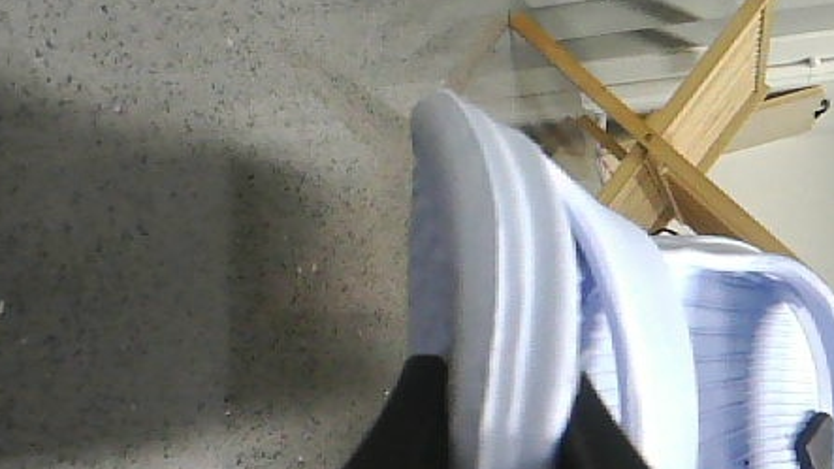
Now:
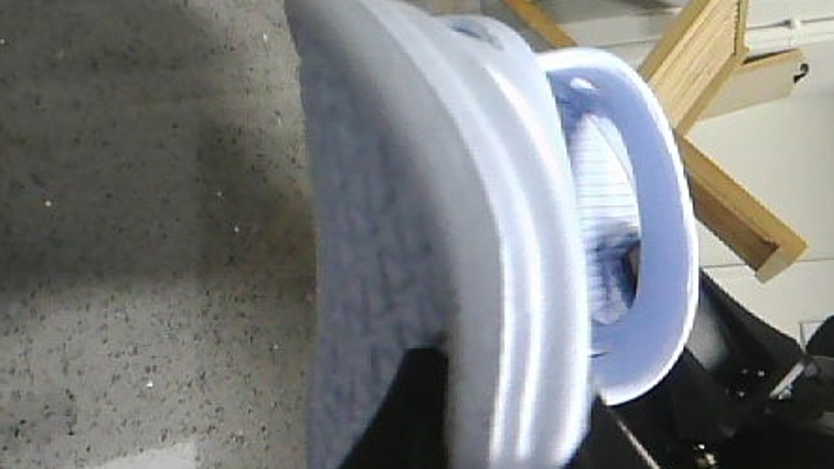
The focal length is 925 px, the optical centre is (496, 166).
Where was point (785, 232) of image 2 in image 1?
hidden
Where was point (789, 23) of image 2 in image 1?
[809, 61]
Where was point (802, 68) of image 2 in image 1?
[823, 104]
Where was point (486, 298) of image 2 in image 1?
moved
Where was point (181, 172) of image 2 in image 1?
[255, 218]
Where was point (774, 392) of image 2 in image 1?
moved
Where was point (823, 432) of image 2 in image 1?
moved
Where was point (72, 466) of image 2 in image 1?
out of view
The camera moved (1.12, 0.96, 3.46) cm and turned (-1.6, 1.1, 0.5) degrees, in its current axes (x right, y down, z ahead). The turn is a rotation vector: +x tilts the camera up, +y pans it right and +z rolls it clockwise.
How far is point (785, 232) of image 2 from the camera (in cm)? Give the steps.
In image 1: hidden, so can't triangulate
Depth ≈ 85.4 cm
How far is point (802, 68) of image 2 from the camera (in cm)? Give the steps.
In image 1: (823, 104)
Lens distortion: small
With the camera's turn undone = (823, 104) rotated by (1.6, -1.1, -0.5) degrees = (803, 76)
Disparity in y = 76 − 68 = 8 px, too small to triangulate
Depth ≈ 171.5 cm
